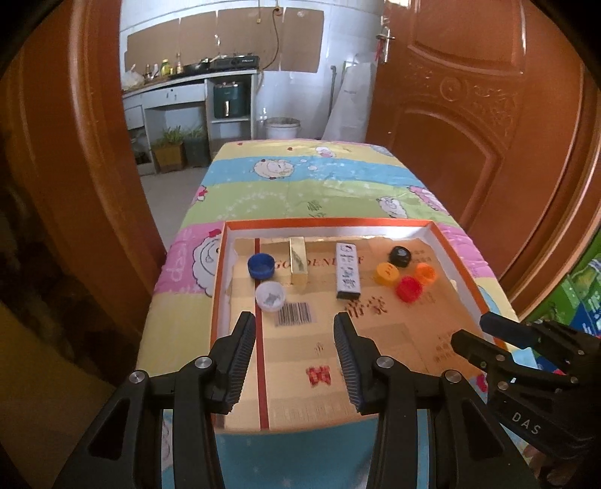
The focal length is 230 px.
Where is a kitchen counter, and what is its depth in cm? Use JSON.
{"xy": [187, 87], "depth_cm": 112.2}
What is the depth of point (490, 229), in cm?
50.5
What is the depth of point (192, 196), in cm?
135.0
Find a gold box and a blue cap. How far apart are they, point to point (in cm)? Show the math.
Gold box: pixel (298, 260), depth ≈ 25.2 cm
Blue cap: pixel (260, 265), depth ≈ 25.3 cm
Gap in the image plane ≈ 4.2 cm
Depth gap = 25.3 − 25.2 = 0.1 cm
Straight-line distance = √(gap in the image plane² + depth gap²) = √(4.2² + 0.1²) = 4.2 cm
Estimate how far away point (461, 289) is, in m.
0.245
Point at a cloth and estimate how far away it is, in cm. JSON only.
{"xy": [308, 181], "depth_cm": 42.2}
